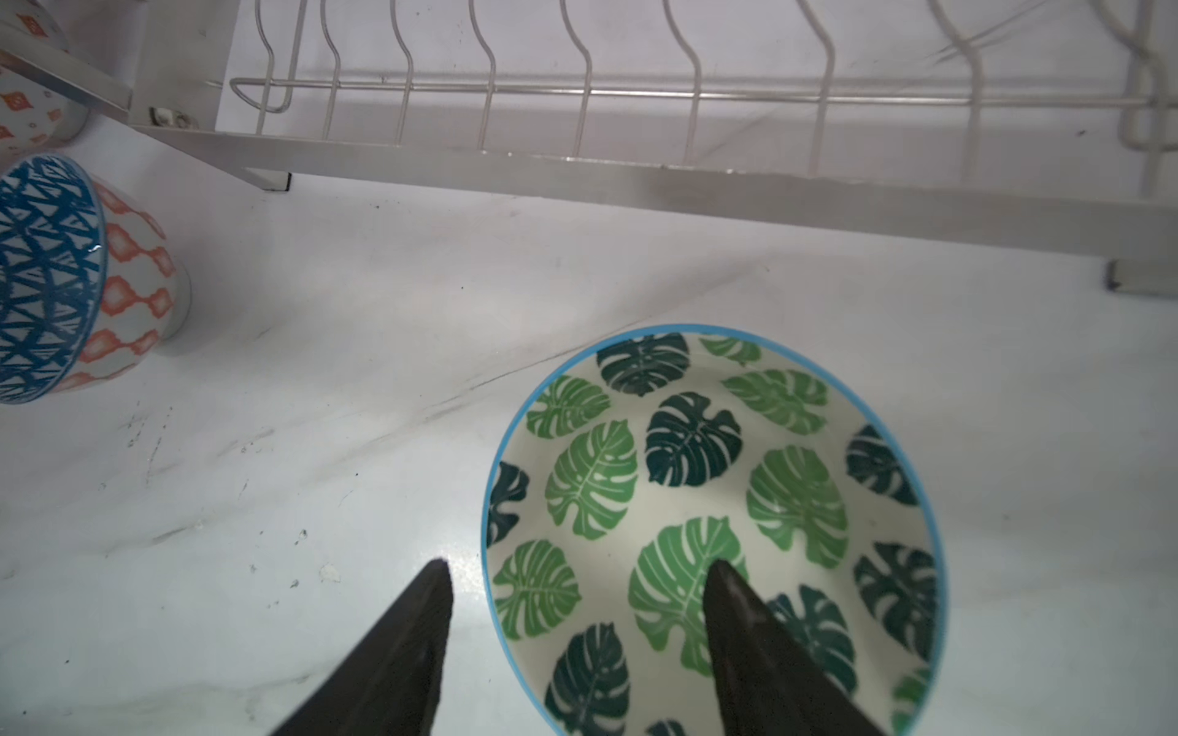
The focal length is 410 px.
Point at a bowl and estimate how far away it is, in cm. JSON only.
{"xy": [689, 451], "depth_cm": 16.1}
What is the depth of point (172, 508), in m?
0.24
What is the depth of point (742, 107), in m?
0.17
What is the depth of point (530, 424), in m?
0.13
